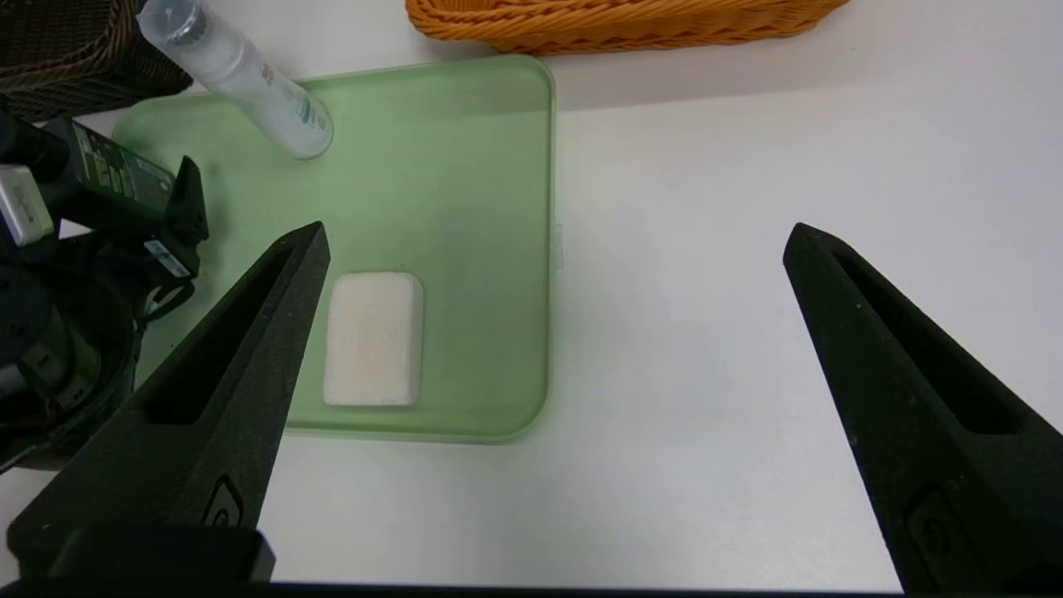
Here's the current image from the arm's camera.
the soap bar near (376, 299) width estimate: 6.2 centimeters.
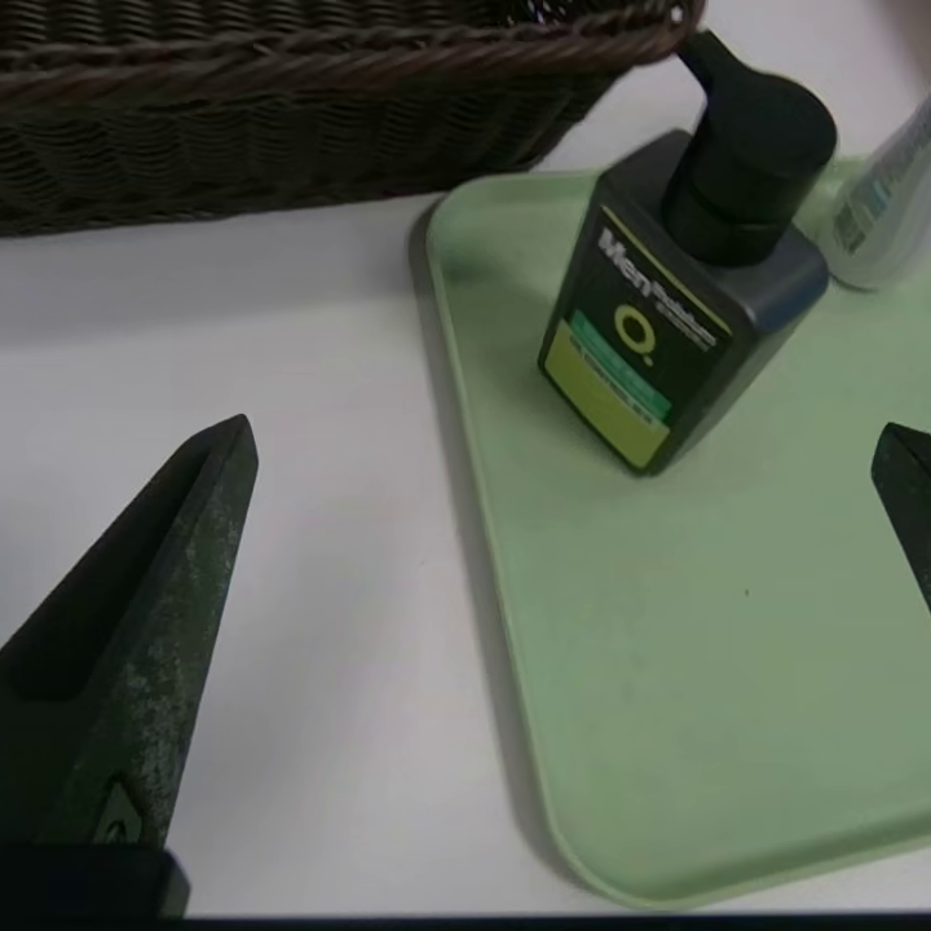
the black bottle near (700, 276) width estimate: 6.4 centimeters.
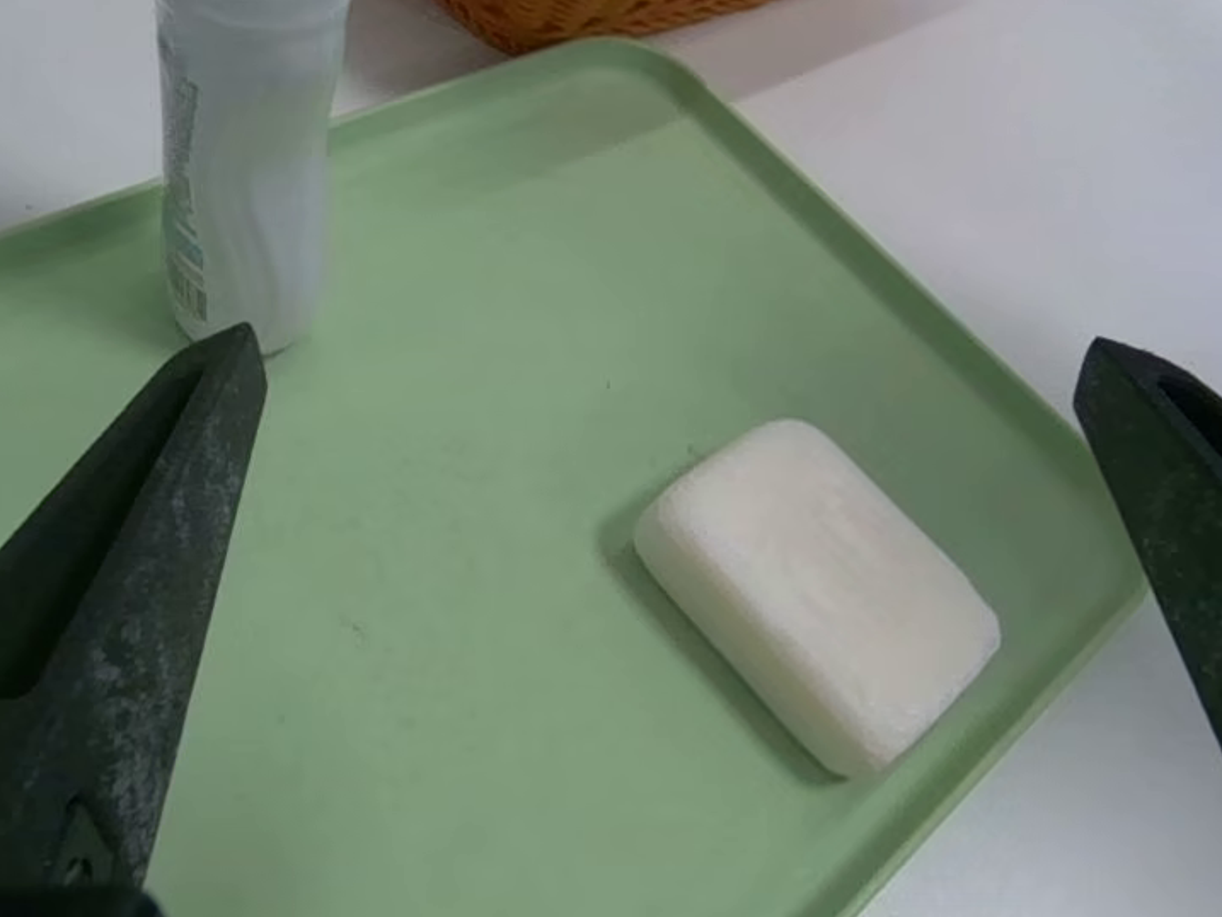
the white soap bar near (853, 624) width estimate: 8.5 centimeters.
